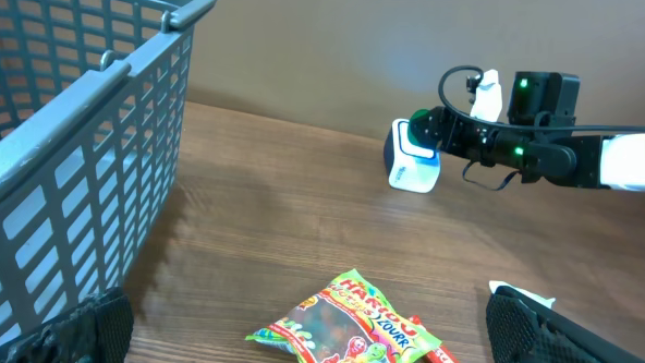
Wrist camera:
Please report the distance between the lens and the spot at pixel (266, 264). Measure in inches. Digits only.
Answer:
18.1
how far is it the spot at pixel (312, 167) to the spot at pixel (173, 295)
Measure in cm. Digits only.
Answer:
33.5
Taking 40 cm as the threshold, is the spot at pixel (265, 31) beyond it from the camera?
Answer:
Yes.
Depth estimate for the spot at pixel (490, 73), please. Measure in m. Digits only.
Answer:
0.531
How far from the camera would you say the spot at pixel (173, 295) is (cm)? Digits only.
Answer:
39.5
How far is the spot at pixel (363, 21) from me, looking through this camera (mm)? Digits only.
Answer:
644
